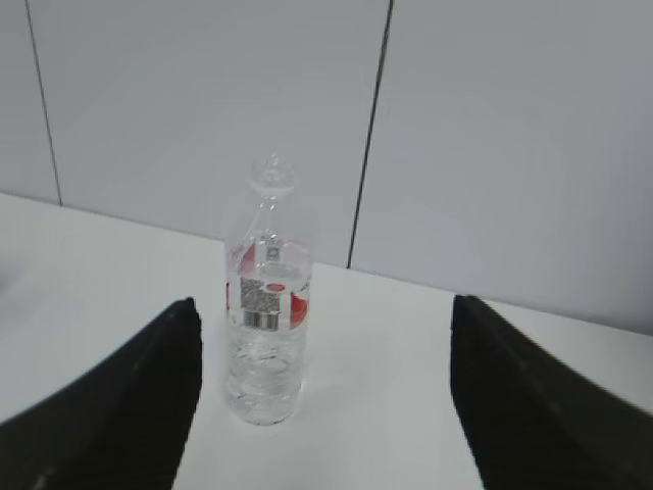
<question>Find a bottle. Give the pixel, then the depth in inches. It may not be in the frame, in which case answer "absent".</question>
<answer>(267, 296), 13.2 inches</answer>
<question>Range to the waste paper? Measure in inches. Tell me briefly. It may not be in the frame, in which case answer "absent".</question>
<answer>absent</answer>
